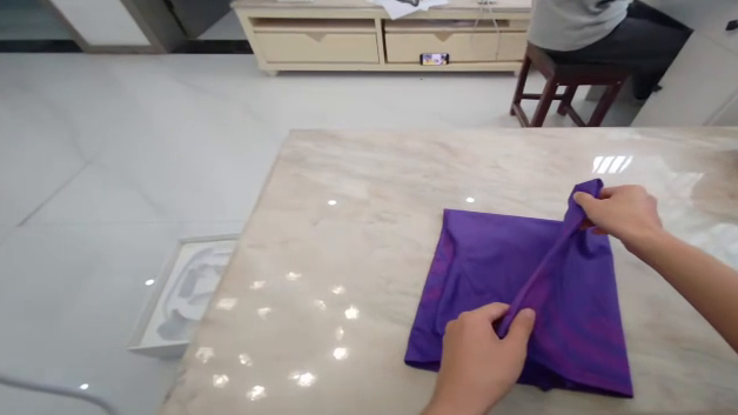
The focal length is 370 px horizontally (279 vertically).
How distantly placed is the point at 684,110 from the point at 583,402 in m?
1.174

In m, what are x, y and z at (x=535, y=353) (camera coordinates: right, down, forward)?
(0.175, 0.201, 0.370)

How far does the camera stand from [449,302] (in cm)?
49.4

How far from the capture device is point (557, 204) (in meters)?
0.607

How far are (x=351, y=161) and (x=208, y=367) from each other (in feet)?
1.567

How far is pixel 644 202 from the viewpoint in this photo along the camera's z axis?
14.43 inches

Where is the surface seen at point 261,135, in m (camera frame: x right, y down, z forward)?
(-0.531, -0.501, 1.985)

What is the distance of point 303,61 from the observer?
190.3 centimetres

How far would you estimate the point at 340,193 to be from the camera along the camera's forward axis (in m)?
0.681

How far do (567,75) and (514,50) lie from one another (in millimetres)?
809

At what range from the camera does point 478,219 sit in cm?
59.4

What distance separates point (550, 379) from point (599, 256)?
0.243 meters

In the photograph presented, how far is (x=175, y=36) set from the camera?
240.0 centimetres

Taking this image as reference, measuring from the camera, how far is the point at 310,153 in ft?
2.545

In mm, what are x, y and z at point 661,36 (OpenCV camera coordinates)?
(889, -695, 936)

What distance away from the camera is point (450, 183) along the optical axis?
68.2 centimetres
